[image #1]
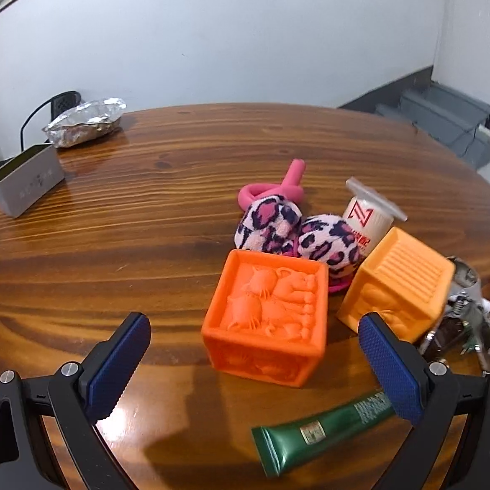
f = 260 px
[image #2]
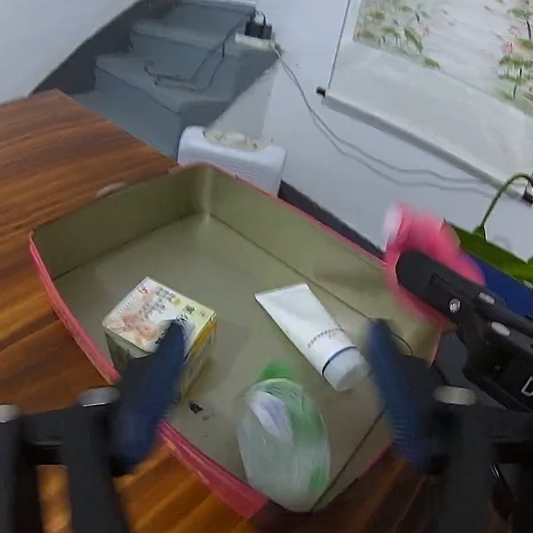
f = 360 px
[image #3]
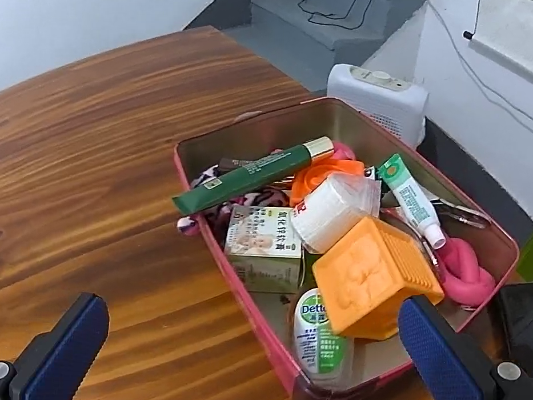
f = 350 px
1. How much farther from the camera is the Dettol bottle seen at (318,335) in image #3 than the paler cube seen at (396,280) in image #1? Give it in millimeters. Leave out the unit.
73
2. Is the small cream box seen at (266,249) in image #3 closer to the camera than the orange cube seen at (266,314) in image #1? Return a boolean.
false
